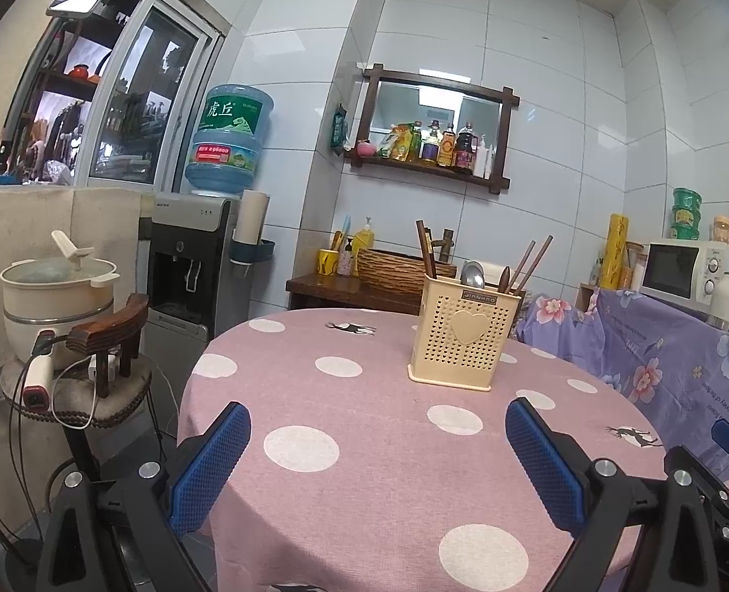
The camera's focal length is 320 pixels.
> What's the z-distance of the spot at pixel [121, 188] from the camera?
About 0.775 m from the camera.
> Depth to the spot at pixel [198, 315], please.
The depth is 0.972 m.
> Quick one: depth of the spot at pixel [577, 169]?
The camera is 1.275 m from the spot at pixel [577, 169].
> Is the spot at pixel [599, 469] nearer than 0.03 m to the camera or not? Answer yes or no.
No
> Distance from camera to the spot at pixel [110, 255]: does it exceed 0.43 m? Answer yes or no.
Yes
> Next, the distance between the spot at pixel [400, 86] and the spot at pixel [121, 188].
roughly 1.341 m
